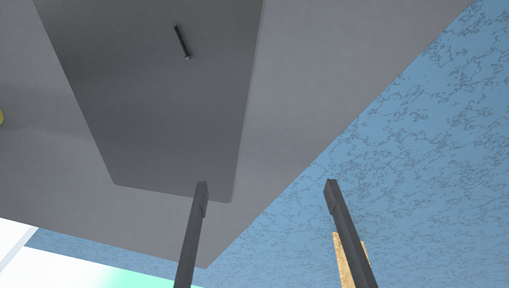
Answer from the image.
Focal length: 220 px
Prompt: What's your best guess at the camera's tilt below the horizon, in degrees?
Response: 47 degrees

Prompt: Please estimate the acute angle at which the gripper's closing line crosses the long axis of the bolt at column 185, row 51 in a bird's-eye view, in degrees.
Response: 77 degrees

